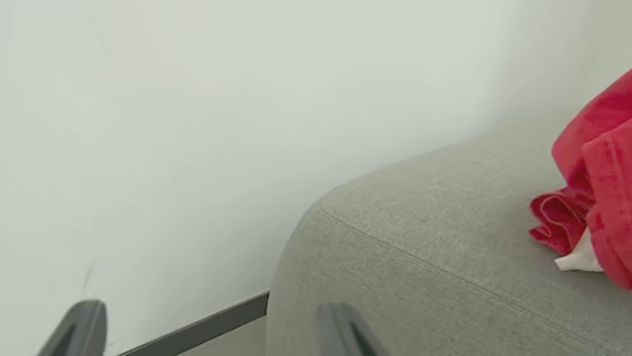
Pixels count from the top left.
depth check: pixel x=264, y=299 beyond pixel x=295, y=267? Yes
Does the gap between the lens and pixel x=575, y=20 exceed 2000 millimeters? No
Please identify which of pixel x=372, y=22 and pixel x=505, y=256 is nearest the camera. Pixel x=505, y=256
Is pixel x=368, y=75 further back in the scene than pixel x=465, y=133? No
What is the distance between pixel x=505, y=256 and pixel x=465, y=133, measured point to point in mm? 760 millimeters
